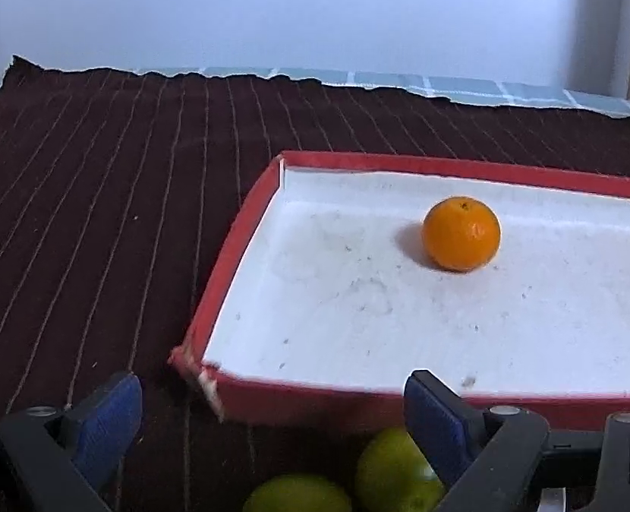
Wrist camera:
The depth of the point at (316, 310) is 27.2 cm.
The straight-line distance between the point at (433, 86) and the point at (11, 137) is 44.9 cm.
The camera is separated from the point at (11, 137) by 45.9 cm.
Of the pair the point at (433, 86) and the point at (300, 373), the one farther out is the point at (433, 86).
Seen from the camera, of the point at (181, 422) and the point at (346, 96) the further one is the point at (346, 96).
The point at (613, 333) and the point at (300, 373) are 15.9 cm apart.
